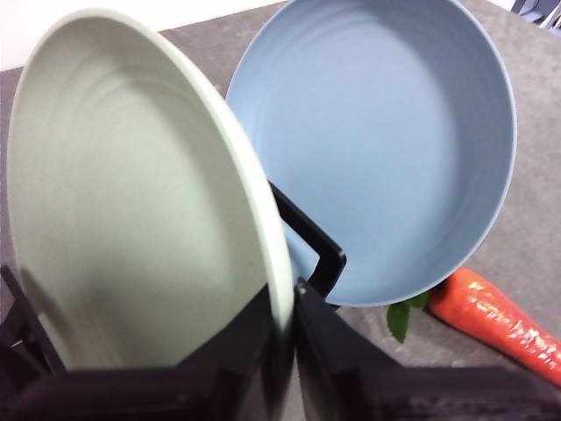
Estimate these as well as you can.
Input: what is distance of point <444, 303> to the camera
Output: Point <444, 303> sits about 28.8 cm away.
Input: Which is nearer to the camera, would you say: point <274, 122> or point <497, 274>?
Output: That would be point <274, 122>.
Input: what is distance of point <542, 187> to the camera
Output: Estimated at 42.5 cm.
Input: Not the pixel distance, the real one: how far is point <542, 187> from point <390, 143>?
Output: Approximately 27.2 cm.
